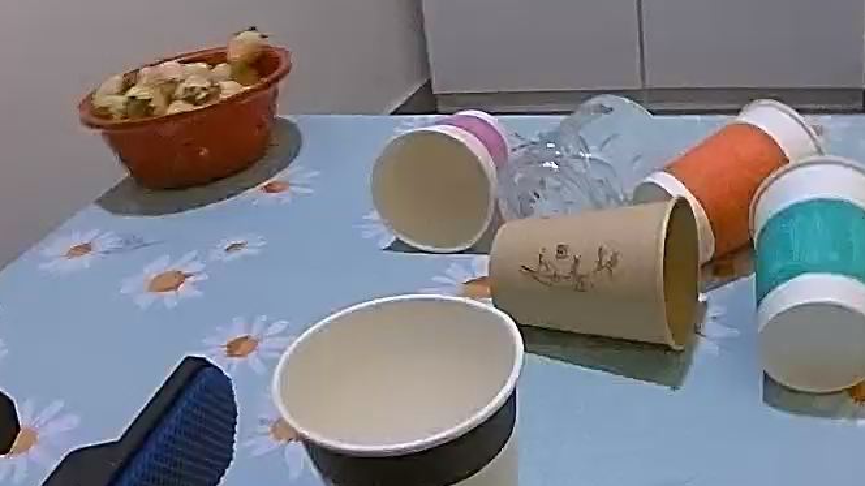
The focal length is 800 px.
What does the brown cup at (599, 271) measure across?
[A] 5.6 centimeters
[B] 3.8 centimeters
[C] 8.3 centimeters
[A] 5.6 centimeters
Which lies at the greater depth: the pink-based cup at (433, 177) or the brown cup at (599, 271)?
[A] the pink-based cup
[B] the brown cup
[A] the pink-based cup
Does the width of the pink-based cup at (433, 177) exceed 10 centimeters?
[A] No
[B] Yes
[A] No
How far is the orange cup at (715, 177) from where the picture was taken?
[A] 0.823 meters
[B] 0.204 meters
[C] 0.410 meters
[C] 0.410 meters
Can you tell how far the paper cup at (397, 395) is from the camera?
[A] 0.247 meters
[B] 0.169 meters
[A] 0.247 meters
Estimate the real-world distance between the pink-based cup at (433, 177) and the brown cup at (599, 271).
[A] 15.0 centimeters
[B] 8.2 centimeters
[A] 15.0 centimeters
